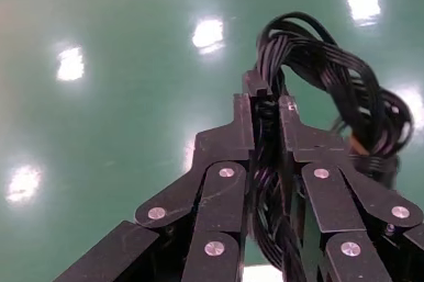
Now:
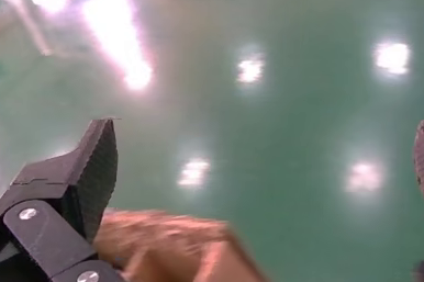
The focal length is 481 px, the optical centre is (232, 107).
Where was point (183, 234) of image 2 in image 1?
out of view
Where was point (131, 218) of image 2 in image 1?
out of view
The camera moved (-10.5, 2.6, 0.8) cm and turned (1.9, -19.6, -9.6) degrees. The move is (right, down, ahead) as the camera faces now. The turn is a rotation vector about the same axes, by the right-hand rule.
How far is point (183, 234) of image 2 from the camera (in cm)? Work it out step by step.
In image 1: out of view, so can't triangulate
Depth by eye ≈ 40.8 cm
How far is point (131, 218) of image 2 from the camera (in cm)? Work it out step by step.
In image 1: out of view, so can't triangulate
Depth by eye ≈ 44.4 cm
